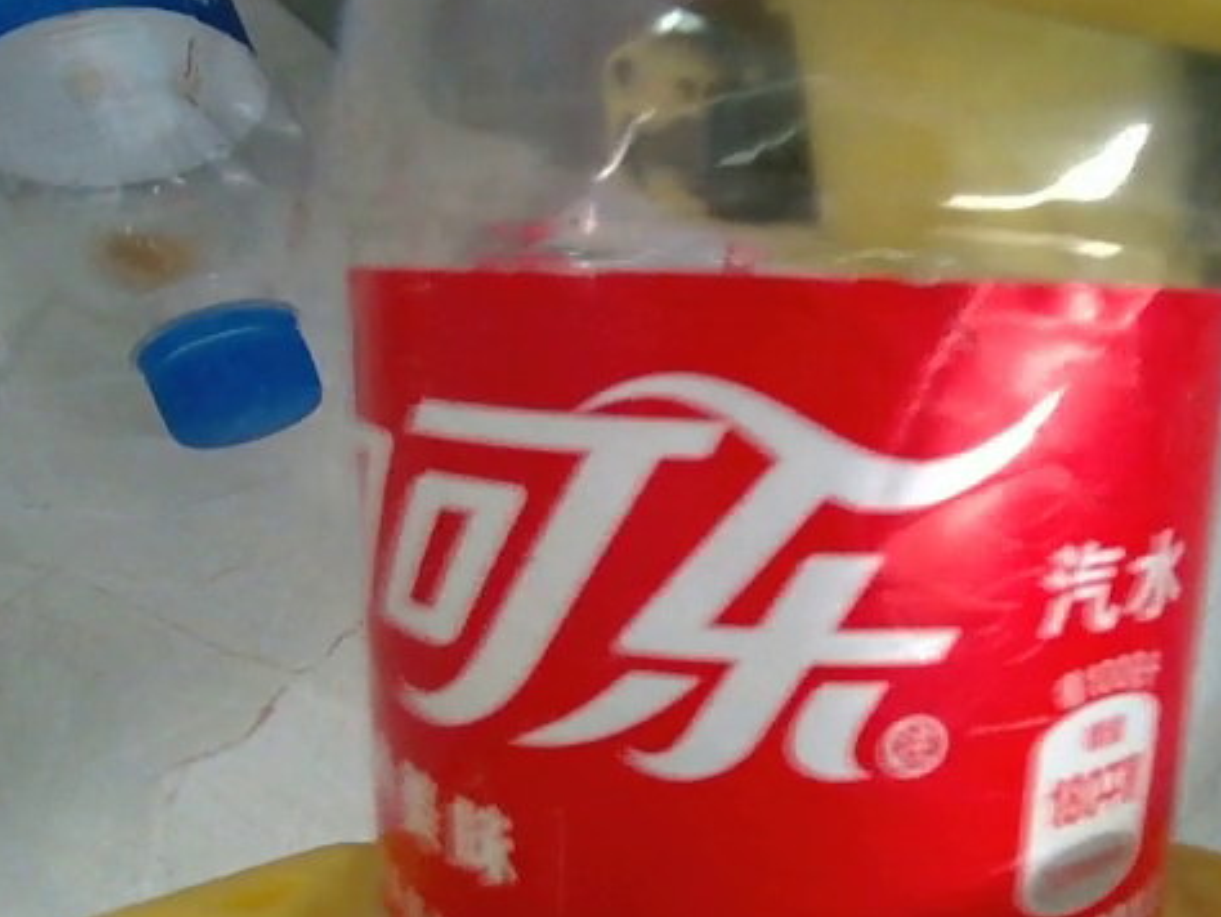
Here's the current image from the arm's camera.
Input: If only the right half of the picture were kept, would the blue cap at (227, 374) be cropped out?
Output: yes
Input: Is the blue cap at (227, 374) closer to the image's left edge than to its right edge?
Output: yes
